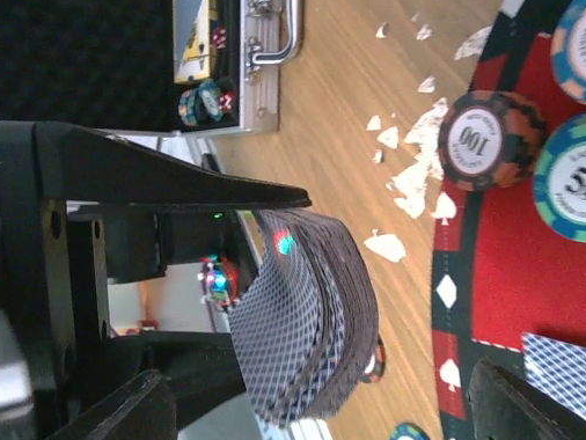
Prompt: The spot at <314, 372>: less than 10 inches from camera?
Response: yep

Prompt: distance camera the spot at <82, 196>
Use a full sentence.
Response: In this image, the depth of the spot at <82, 196> is roughly 4.7 inches.

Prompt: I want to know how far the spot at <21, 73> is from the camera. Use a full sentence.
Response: Relative to the camera, the spot at <21, 73> sits at a depth of 17.9 inches.

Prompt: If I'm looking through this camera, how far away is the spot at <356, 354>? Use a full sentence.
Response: Seen from the camera, the spot at <356, 354> lies at a depth of 4.7 inches.

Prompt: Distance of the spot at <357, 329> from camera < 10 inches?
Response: yep

